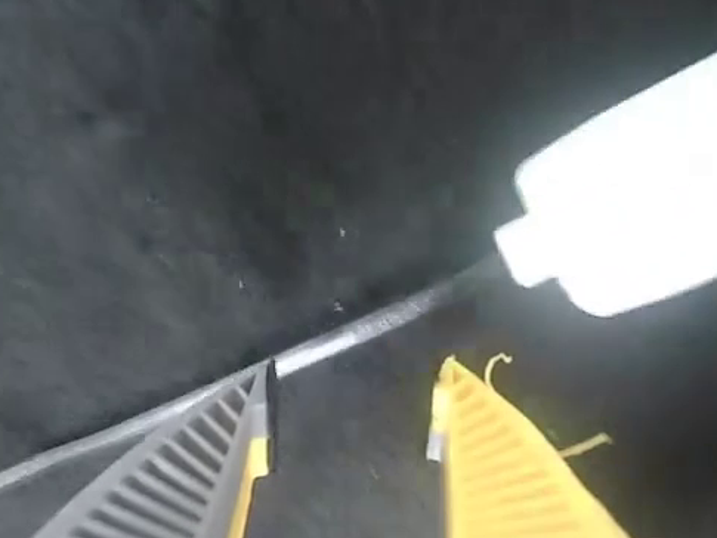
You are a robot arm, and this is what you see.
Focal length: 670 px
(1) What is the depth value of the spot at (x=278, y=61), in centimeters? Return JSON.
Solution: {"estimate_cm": 12.2}
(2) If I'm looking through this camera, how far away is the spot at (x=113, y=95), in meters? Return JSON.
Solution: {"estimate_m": 0.123}
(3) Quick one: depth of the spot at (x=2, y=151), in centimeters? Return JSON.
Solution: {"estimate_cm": 12.6}
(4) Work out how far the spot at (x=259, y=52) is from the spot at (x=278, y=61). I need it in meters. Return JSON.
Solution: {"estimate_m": 0.004}
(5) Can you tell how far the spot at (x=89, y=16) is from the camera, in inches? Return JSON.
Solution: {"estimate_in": 4.6}
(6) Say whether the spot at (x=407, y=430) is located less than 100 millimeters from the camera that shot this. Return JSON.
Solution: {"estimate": false}
